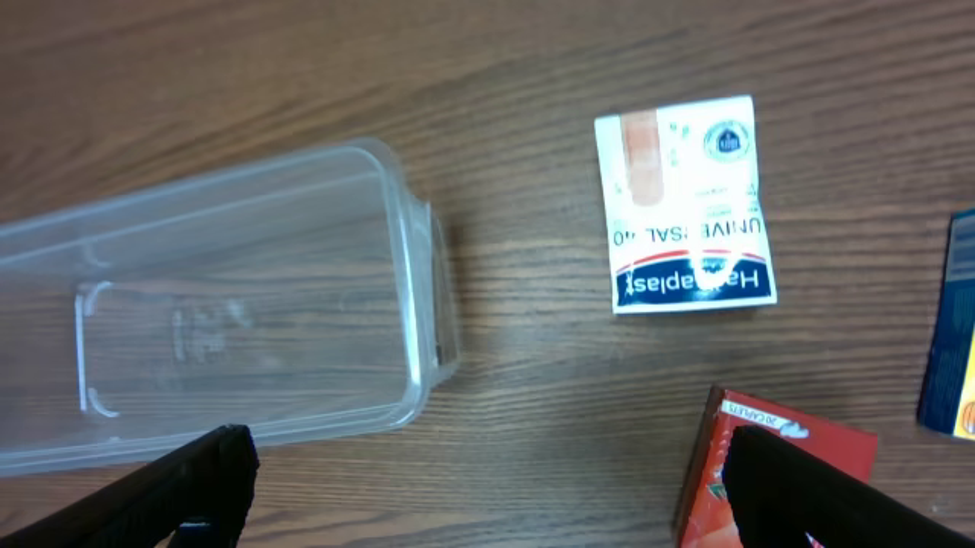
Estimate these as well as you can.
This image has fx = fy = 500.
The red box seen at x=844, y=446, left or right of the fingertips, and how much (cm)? 17.0 centimetres right
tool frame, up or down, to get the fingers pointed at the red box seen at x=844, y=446 down
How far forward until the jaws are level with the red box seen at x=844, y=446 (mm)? 105 millimetres
